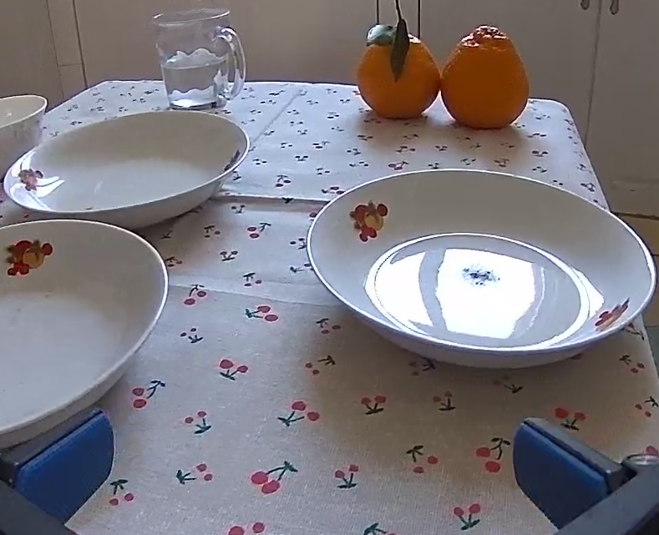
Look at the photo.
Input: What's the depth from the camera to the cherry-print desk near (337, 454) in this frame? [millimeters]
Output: About 237 mm
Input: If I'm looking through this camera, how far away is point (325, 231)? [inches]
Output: About 13.0 in
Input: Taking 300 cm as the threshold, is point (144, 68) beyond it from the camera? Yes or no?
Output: No
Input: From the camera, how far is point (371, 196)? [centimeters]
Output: About 36.7 cm
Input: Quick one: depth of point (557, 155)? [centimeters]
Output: About 49.4 cm
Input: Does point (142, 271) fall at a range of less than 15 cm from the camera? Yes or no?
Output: No
